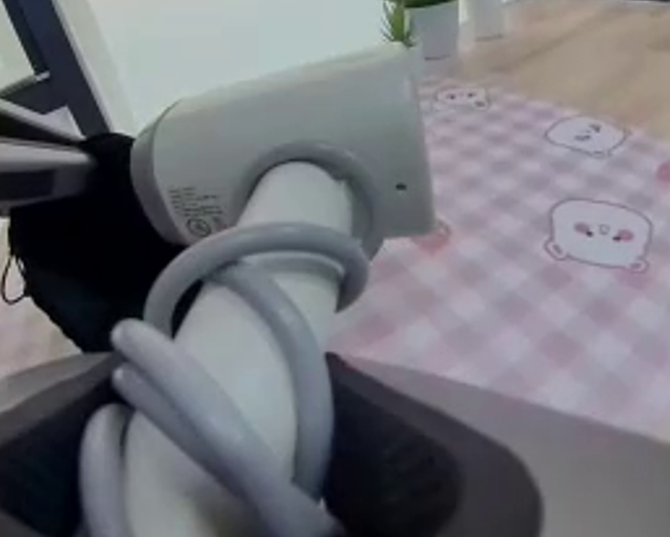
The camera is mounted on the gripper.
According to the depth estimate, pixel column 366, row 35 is 1155 mm from the camera.
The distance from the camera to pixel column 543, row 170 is 361 mm.
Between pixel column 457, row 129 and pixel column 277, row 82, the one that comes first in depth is pixel column 277, row 82.
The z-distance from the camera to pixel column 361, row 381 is 101 mm.
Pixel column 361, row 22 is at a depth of 1121 mm.
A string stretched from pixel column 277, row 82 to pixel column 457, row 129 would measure 383 mm.
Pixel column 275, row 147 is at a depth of 122 mm.
